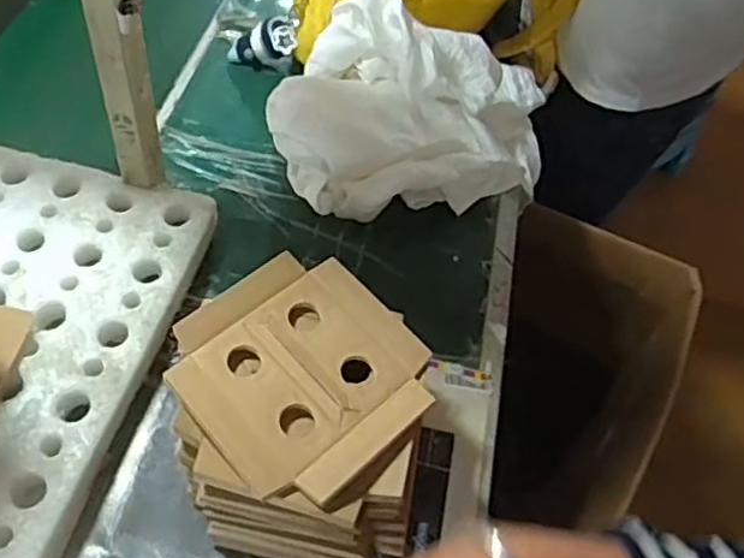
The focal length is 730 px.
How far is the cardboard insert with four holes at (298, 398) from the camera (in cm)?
54.3
